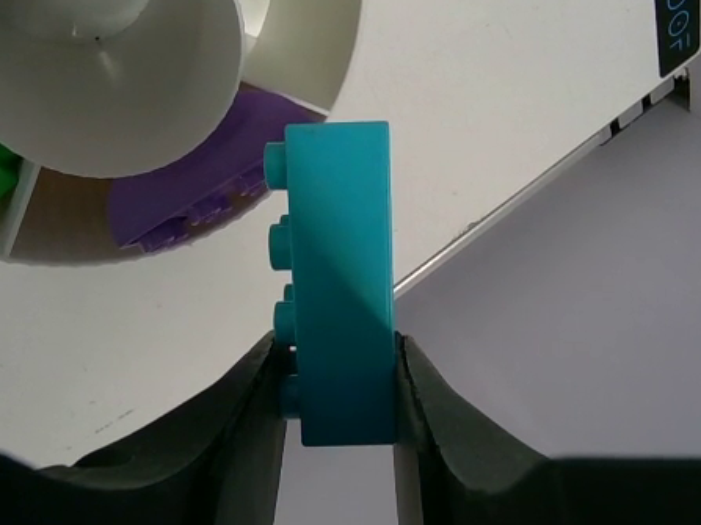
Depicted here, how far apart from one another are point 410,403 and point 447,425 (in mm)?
11

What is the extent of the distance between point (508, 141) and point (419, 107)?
0.076 meters

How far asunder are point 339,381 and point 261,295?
242 millimetres

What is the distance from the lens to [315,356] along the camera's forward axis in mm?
123

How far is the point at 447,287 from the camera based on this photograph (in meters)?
0.449

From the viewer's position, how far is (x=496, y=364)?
0.405 metres

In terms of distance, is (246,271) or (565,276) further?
(565,276)

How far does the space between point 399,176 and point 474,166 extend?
0.053 meters

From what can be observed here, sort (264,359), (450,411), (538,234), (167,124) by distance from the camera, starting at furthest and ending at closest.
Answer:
1. (538,234)
2. (167,124)
3. (264,359)
4. (450,411)

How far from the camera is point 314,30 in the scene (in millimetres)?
197

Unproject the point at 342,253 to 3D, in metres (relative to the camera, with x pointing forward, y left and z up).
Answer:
(0.123, 0.002, 0.002)

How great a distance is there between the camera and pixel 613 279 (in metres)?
0.404

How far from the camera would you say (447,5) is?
11.76 inches

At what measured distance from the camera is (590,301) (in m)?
0.402

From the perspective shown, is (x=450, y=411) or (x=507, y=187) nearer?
(x=450, y=411)

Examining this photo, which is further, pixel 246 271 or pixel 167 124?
pixel 246 271

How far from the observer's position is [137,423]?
37.9 cm

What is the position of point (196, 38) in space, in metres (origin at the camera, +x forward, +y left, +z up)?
(0.162, 0.041, 0.059)

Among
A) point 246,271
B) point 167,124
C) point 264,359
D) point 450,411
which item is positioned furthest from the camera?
point 246,271

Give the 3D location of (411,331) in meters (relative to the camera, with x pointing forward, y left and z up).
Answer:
(0.441, -0.044, -0.049)

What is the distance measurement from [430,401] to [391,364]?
30mm

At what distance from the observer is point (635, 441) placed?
1.139ft

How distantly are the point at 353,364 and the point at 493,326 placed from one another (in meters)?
0.312
